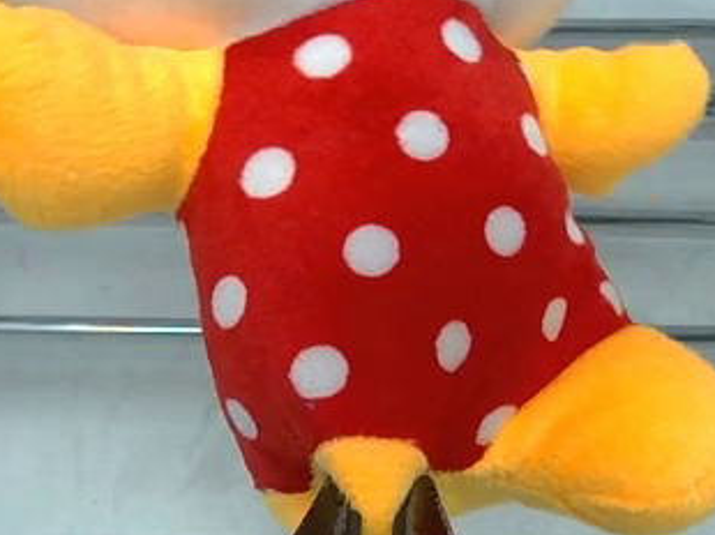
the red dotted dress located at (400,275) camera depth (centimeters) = 13.1
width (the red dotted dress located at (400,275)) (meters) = 0.060
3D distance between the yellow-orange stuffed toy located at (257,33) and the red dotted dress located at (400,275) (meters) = 0.045
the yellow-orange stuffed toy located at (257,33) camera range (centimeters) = 13.9
